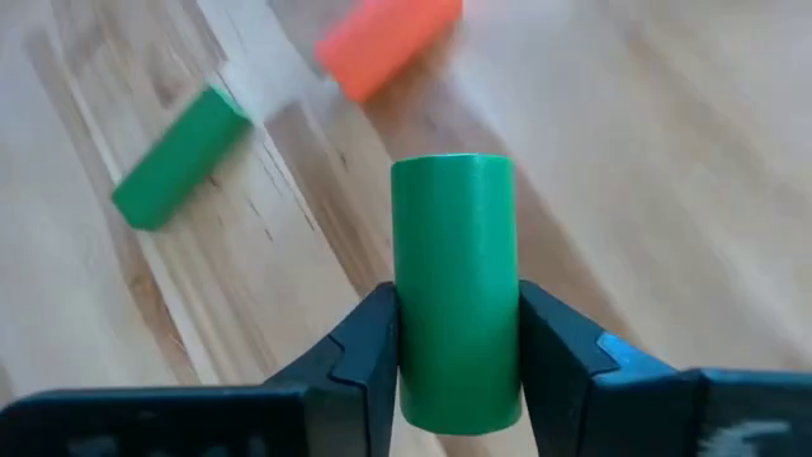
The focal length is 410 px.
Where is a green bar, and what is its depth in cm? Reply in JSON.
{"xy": [175, 165], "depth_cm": 19.2}
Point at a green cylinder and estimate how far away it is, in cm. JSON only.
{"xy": [452, 189], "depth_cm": 8.9}
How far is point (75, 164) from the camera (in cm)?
22.3
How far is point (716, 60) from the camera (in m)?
0.16
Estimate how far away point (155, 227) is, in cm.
20.1
